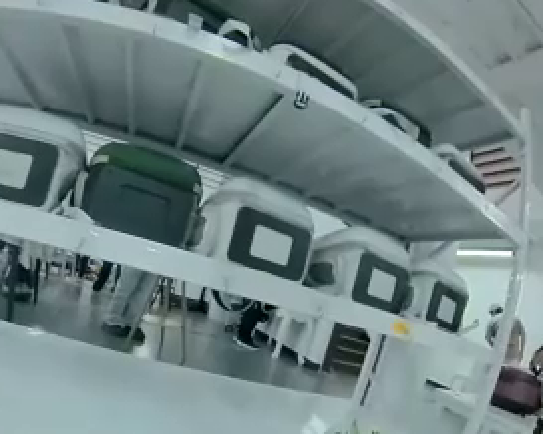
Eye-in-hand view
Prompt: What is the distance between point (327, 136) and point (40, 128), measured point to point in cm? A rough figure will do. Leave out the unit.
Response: 70

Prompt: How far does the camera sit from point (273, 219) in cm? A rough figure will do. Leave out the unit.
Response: 79

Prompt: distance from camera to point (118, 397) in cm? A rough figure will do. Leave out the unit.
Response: 59

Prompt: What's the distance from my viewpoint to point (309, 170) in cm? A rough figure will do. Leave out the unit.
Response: 107

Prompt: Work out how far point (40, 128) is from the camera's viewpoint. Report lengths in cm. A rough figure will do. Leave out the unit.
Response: 57

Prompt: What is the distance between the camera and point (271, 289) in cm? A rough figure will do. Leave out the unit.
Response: 55

